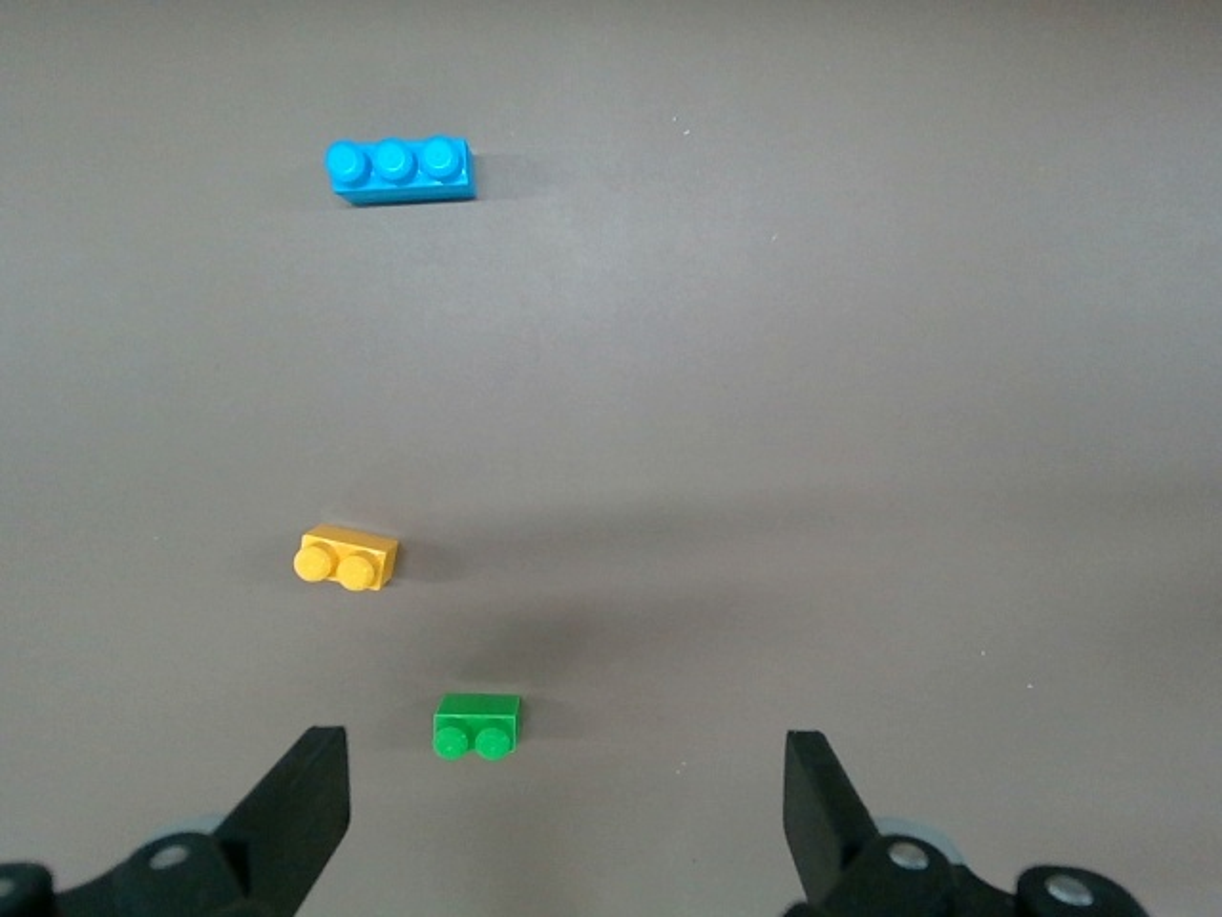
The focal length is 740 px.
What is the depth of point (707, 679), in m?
0.612
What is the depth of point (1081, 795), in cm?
64.2
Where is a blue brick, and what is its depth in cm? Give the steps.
Pixel: (392, 170)
Opposite edges: (329, 173), (472, 168)
Span in the image = √((472 − 329)² + (173 − 168)²) = 143 px
Physical span ≈ 9.7 cm
Distance from the camera = focal length × physical span / span in the image = 740 × 9.7 / 143 = 50.2 cm
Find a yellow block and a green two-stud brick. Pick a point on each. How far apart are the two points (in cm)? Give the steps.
Yellow block: pixel (354, 558), depth ≈ 53.6 cm
Green two-stud brick: pixel (468, 721), depth ≈ 57.0 cm
Offset in the image plane ≈ 15.0 cm
Depth offset = 57.0 − 53.6 = 3.4 cm
Distance = √(offset in the image plane² + depth offset²) = √(15.0² + 3.4²) = 15.4 cm
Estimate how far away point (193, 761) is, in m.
0.604
